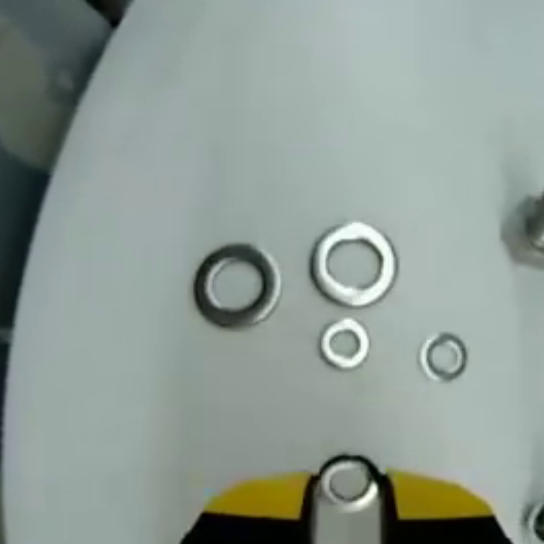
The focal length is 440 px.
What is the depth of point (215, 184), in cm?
19.0
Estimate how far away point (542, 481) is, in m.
0.146
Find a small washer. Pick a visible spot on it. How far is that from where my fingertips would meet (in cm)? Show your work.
Where the fingertips would meet: at (346, 481), depth ~ 12.5 cm
Small washer: at (345, 326), depth ~ 16.8 cm
Forward = object depth - fingertip depth = 16.8 - 12.5 = 4.3 cm
Right of the fingertips ~ 0.0 cm
Down from the fingertips ~ -4.5 cm
Distance = sqrt(forward**2 + right**2 + down**2) = sqrt(4.3**2 + 0.0**2 + (-4.5)**2) = 6.2 cm
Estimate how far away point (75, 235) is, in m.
0.182
